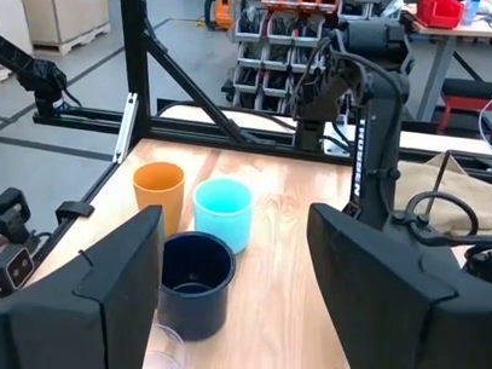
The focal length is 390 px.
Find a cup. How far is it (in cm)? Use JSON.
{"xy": [224, 194], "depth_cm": 57.7}
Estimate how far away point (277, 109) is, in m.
2.41
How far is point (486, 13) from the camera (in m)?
2.06
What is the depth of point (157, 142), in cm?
86.2
